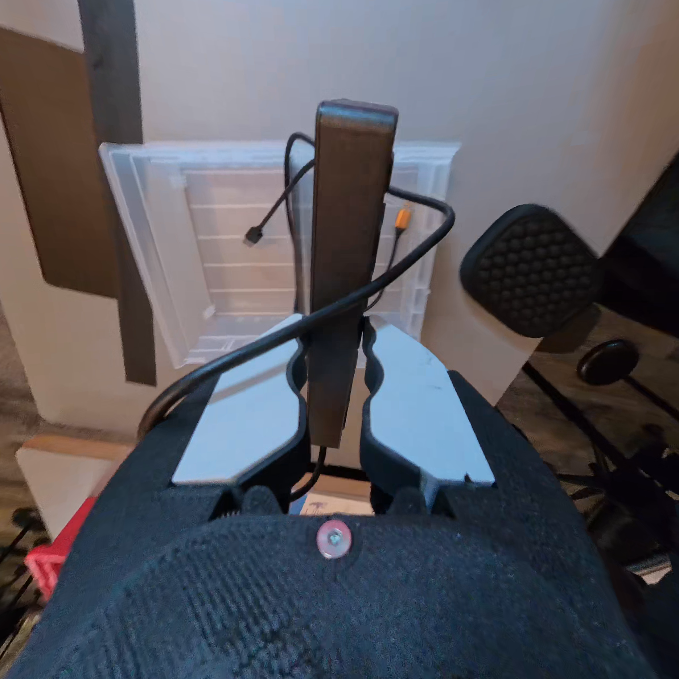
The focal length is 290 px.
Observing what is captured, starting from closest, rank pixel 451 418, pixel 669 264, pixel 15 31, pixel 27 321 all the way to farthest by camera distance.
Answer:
pixel 451 418, pixel 15 31, pixel 669 264, pixel 27 321

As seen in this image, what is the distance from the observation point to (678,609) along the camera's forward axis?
0.289 m

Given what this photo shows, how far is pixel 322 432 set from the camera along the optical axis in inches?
6.35

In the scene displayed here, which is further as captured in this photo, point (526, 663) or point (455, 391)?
point (455, 391)

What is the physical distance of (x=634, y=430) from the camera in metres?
1.589

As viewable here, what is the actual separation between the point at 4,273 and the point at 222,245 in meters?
0.291

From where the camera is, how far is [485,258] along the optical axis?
14.12 inches

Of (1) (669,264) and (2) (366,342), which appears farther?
(1) (669,264)

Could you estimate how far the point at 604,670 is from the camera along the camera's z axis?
38mm

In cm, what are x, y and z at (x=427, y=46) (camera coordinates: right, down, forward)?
(8.2, -27.4, 27.4)

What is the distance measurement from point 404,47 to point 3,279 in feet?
1.797

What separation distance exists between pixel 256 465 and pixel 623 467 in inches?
33.06

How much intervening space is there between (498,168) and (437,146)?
0.241ft

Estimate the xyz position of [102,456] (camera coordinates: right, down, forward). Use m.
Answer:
(-0.393, 0.194, 0.480)

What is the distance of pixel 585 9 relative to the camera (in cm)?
26.4

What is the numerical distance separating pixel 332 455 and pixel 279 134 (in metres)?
0.515

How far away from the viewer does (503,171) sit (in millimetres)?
328

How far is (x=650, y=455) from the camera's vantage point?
1531 mm

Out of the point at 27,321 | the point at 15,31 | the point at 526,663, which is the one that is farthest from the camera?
the point at 27,321

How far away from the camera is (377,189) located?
0.089m

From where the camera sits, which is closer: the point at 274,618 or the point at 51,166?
the point at 274,618

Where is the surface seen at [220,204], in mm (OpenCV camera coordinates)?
(-139, -158, 338)

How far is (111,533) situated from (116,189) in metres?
0.283
